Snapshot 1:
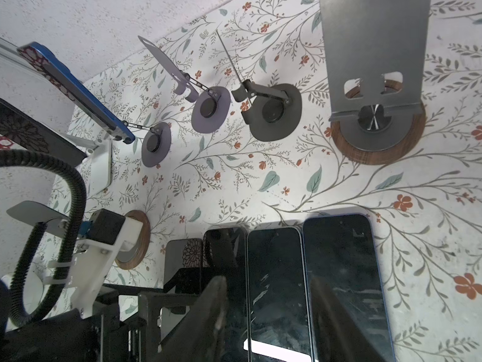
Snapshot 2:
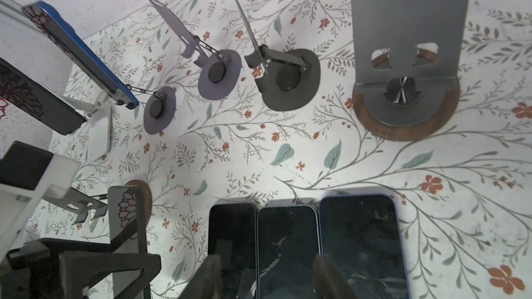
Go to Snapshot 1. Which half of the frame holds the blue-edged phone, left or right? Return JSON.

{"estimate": "left"}

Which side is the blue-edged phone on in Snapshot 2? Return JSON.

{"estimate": "left"}

